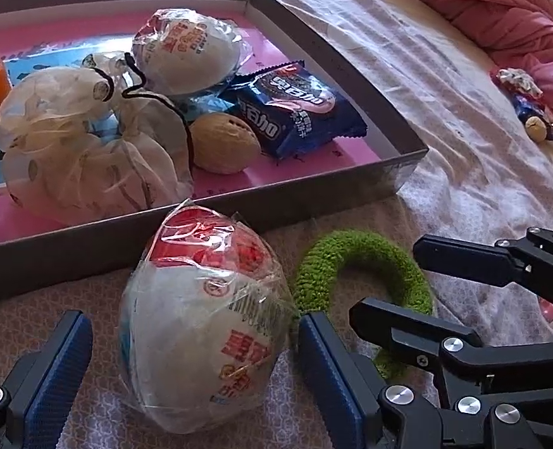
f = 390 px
How far is the spot at <88, 206> from the wrapped bun at <205, 320>?
(A) 3.3 centimetres (B) 4.9 centimetres (C) 7.2 centimetres (D) 10.6 centimetres
(C) 7.2 centimetres
The spot at <26, 162> to the spot at <445, 423>, how far?
(A) 2.4 centimetres (B) 8.5 centimetres (C) 15.9 centimetres (D) 4.5 centimetres
(C) 15.9 centimetres
Check whether the wrapped bun at <205, 320> lies at a greater depth than the spot at <26, 162>.
(A) Yes (B) No
(B) No
Estimate depth: the spot at <429, 406>.
(A) 7.7 centimetres (B) 14.1 centimetres (C) 47.2 centimetres (D) 25.7 centimetres
(A) 7.7 centimetres
The spot at <36, 261> is how far from the spot at <150, 234>?
(A) 4.3 centimetres (B) 9.4 centimetres
(A) 4.3 centimetres
depth of the spot at <36, 261>
(A) 2.9 centimetres (B) 1.5 centimetres (C) 11.4 centimetres (D) 5.8 centimetres
(C) 11.4 centimetres
Which is nearer in depth, the spot at <311, 112> or the spot at <445, 423>?
(A) the spot at <445, 423> (B) the spot at <311, 112>
(A) the spot at <445, 423>
